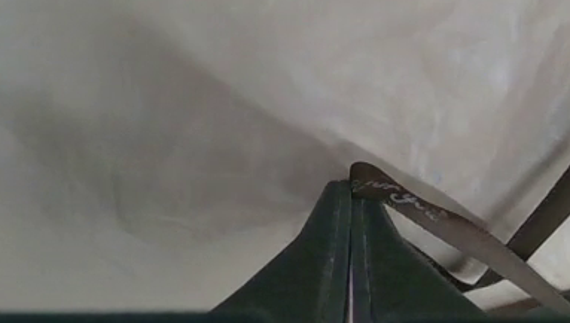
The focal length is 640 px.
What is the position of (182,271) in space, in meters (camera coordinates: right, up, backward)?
(-0.023, -0.025, -0.153)

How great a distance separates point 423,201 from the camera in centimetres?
13.9

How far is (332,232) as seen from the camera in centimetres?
11.3

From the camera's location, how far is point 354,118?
128 millimetres

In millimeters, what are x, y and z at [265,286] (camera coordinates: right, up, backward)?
(-2, -17, -91)

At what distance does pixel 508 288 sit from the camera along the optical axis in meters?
0.158

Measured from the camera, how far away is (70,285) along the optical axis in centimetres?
15.6

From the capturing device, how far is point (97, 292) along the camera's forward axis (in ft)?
0.513

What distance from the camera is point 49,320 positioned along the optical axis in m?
0.036

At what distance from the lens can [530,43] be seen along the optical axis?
12.6cm

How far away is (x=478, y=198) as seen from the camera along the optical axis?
0.458ft

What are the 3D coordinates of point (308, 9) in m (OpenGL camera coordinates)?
(0.005, 0.029, -0.119)
